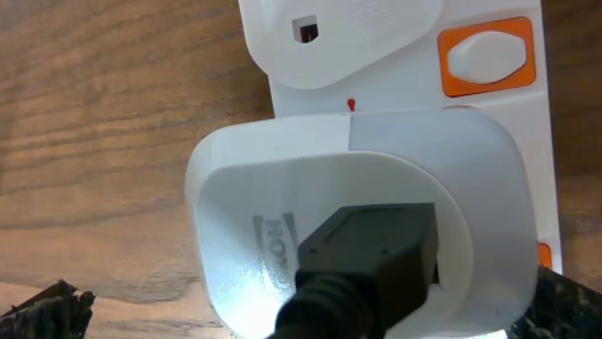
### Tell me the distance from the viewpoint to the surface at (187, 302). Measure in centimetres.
I'd estimate 16.1 centimetres.

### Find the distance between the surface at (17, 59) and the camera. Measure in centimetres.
That's 15.8 centimetres.

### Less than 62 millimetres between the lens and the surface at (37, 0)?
No.

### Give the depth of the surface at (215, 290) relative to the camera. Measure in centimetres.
Looks like 8.7 centimetres.

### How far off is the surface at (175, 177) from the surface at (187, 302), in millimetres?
roughly 51 millimetres

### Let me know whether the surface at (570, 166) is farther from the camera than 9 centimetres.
Yes.

